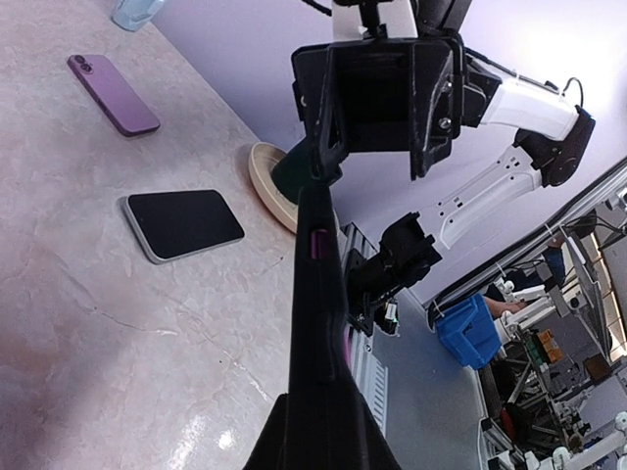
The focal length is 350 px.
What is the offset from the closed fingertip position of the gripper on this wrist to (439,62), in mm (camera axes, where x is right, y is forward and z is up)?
(61, 55, 137)

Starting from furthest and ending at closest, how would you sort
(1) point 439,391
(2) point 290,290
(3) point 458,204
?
(1) point 439,391 > (3) point 458,204 > (2) point 290,290

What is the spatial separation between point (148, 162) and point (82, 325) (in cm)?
21.0

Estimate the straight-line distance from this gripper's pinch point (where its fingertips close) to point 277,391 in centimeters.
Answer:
22.7

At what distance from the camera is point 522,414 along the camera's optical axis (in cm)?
234.6

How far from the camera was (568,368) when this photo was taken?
2.798 meters

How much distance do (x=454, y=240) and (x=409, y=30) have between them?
1.250 feet

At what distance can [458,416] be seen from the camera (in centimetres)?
57.1

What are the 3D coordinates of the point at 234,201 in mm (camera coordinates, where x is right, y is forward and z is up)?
(-103, 438, 44)

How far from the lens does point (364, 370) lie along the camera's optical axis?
427 millimetres

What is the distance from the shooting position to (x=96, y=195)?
0.260 meters

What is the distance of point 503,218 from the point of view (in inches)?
27.03

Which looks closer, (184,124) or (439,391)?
(184,124)

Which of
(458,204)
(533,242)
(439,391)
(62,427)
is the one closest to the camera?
(62,427)

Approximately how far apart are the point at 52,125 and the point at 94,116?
0.062m

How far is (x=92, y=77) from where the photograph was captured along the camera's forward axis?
1.063 ft

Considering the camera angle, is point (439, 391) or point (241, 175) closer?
point (241, 175)

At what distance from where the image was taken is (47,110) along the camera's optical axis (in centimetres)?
25.3

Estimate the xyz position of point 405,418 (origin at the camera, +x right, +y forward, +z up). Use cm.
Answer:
(12.7, 42.8, -25.6)

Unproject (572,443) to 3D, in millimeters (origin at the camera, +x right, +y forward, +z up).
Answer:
(2371, 2144, -1907)

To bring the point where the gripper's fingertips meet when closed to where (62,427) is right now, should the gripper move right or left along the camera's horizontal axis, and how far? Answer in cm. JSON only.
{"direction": "left", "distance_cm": 14.6}

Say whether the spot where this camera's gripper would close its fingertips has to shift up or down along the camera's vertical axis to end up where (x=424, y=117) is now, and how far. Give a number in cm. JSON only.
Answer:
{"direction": "up", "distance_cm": 10.3}

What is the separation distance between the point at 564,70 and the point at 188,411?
2.727 feet

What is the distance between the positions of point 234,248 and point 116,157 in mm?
164

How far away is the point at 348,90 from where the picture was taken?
7.31 inches

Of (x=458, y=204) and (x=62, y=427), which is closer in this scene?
(x=62, y=427)

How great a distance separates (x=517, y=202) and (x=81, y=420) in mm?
797
